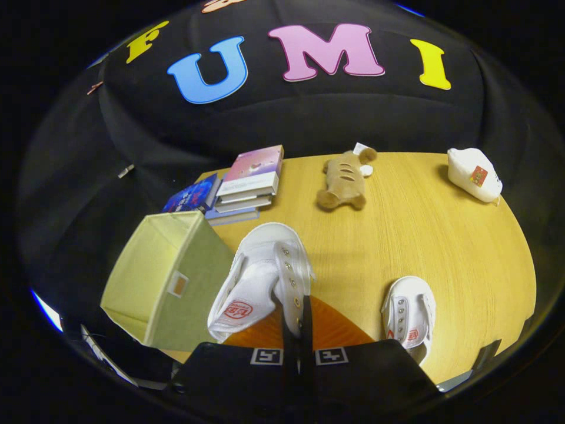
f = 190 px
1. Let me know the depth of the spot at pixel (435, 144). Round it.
Approximately 56 cm
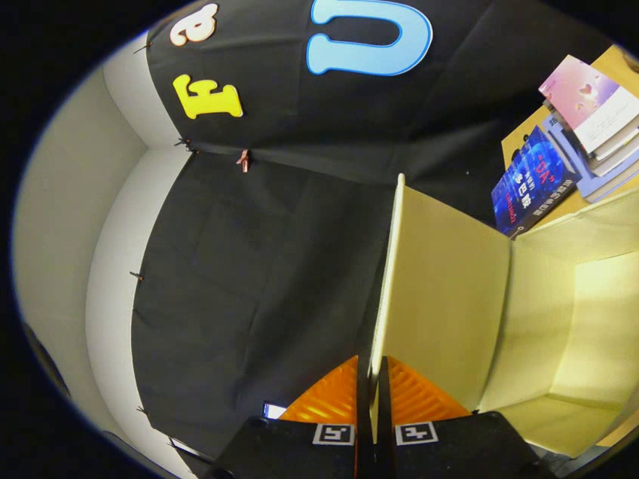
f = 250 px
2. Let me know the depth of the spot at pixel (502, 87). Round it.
Approximately 38 cm
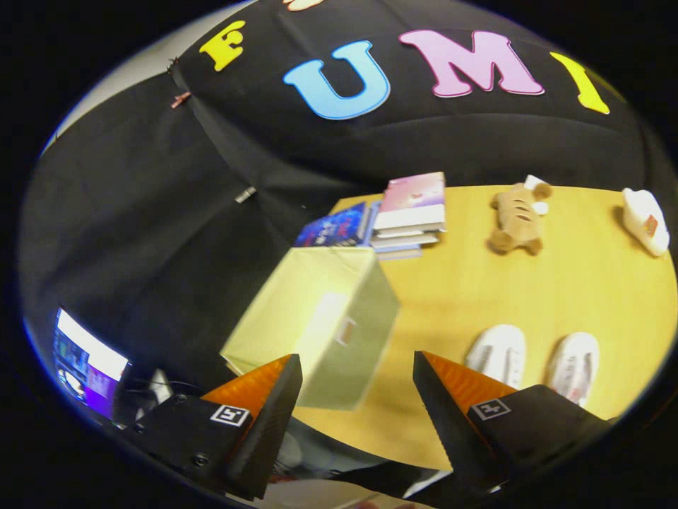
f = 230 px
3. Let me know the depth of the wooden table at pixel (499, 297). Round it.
Approximately 34 cm
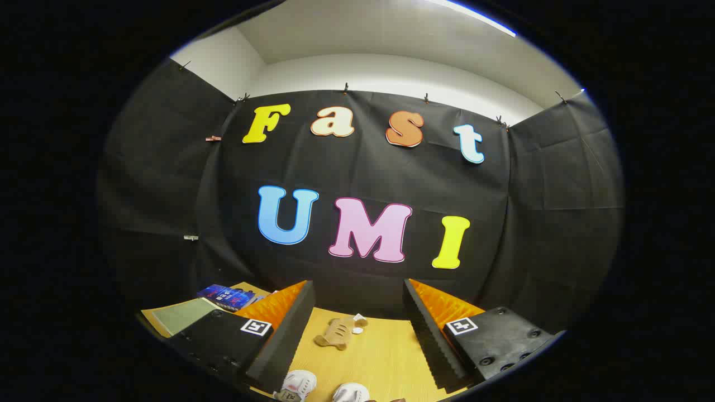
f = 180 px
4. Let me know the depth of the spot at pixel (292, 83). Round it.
Approximately 101 cm
